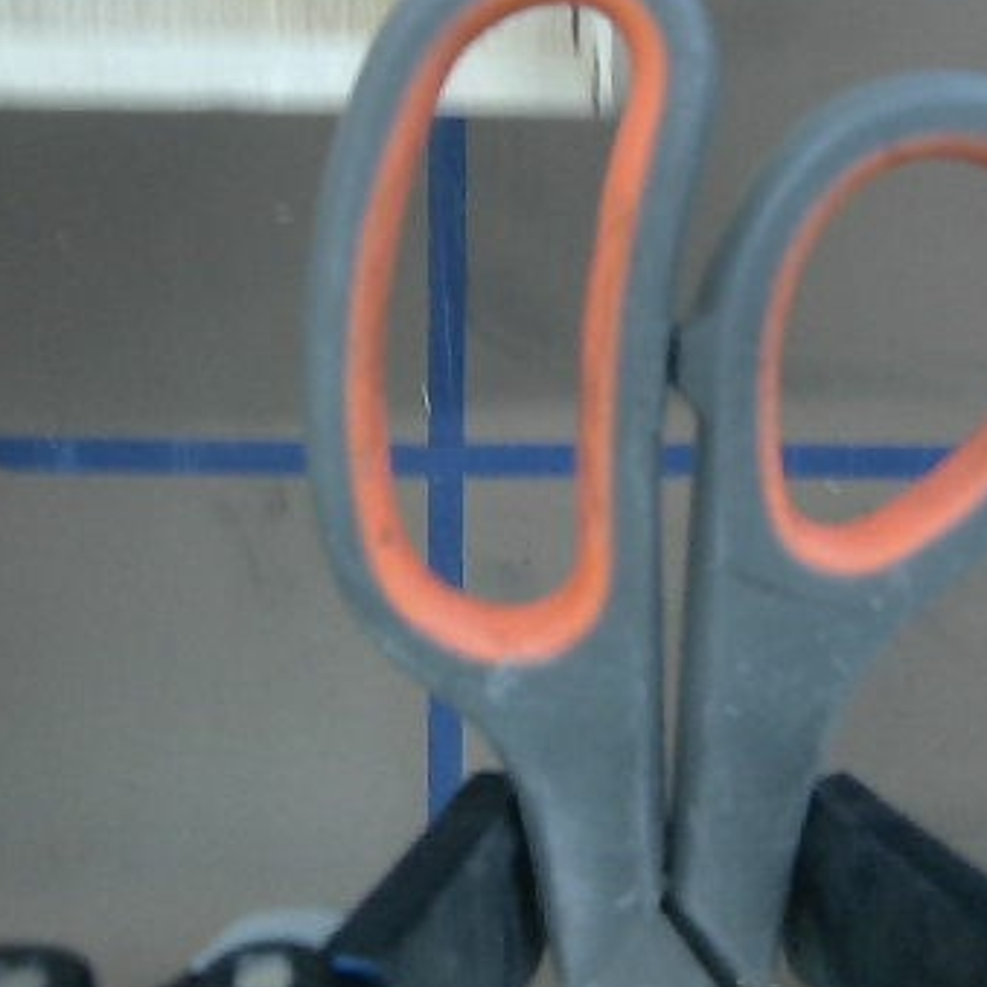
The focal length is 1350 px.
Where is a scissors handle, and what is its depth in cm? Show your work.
Position in the image: (554, 674)
Endpoints: (310, 438), (656, 461)
Apparent span = √((656 − 310)² + (461 − 438)²) = 347 px
Actual span ≈ 3.6 cm
Depth = focal length × actual span ÷ apparent span = 1350 × 3.6 ÷ 347 = 14.0 cm
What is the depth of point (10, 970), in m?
0.097
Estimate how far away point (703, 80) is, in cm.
13.5
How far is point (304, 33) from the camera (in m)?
0.248
